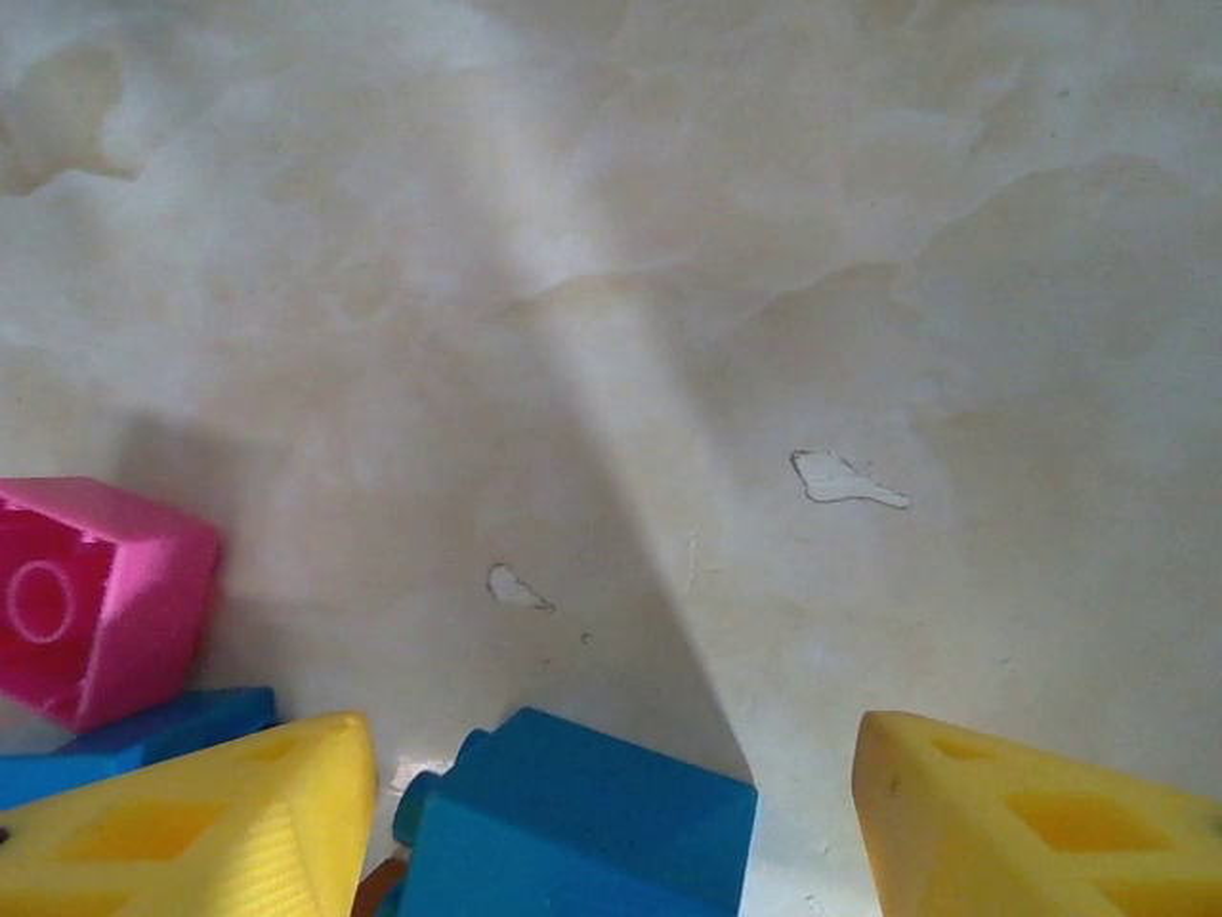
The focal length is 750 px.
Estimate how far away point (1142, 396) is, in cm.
9.6
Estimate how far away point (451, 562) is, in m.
0.122
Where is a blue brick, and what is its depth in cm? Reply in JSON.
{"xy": [573, 822], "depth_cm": 9.0}
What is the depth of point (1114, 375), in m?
0.097
